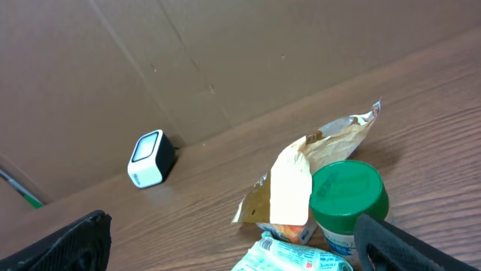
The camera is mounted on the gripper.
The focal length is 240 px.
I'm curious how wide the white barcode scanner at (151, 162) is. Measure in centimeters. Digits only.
10.4
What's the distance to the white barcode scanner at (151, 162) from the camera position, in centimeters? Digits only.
56.4
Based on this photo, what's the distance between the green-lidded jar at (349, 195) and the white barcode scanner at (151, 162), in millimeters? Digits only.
468
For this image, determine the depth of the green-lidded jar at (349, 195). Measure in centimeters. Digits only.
20.0
